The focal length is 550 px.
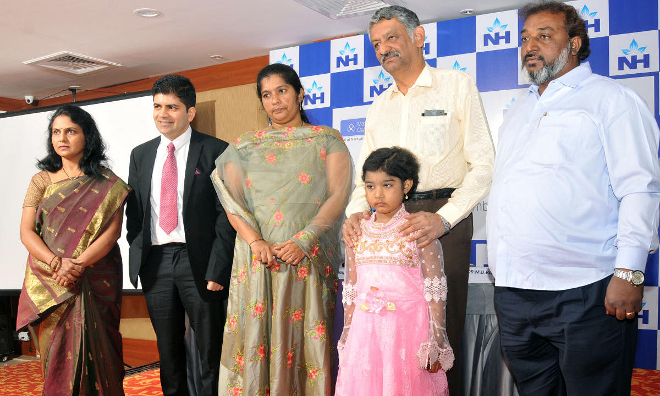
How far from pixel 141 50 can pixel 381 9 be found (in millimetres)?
3371

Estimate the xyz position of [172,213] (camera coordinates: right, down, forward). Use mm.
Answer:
(-814, 78, 2852)

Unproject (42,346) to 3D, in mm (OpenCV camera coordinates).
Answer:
(-1486, 765, 2838)

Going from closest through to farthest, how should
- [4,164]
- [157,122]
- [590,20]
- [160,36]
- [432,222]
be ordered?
[432,222] < [157,122] < [590,20] < [160,36] < [4,164]

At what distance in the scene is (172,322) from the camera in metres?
2.86

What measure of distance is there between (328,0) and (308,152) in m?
1.96

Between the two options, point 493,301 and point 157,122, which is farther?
point 157,122

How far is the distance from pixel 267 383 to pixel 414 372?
67 cm

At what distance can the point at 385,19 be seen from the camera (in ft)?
7.36

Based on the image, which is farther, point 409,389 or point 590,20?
point 590,20

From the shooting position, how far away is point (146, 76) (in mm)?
5902

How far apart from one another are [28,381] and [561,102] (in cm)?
447

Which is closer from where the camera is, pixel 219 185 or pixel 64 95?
pixel 219 185

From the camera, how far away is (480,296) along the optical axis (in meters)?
2.42

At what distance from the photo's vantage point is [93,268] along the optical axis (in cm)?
289

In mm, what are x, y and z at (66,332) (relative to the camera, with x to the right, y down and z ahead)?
(-1349, 688, 2812)

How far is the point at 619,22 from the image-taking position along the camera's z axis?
3.74m

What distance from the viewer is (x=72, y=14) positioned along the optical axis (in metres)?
4.06

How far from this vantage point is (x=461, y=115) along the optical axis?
2.16 metres

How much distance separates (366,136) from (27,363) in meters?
4.48

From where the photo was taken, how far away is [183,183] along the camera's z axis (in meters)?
2.93

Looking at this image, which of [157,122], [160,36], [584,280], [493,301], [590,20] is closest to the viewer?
[584,280]

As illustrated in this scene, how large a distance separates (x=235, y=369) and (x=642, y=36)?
334 cm
